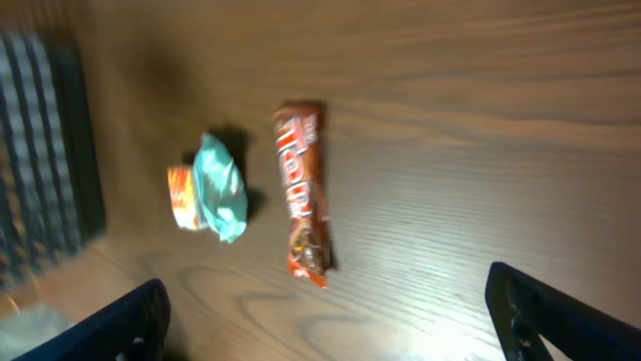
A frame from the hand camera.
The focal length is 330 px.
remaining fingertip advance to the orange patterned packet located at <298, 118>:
22.2 cm
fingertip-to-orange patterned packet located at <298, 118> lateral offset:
Left: 1.8 cm
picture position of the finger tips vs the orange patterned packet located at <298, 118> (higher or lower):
Lower
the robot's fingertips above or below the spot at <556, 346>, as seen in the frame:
Above
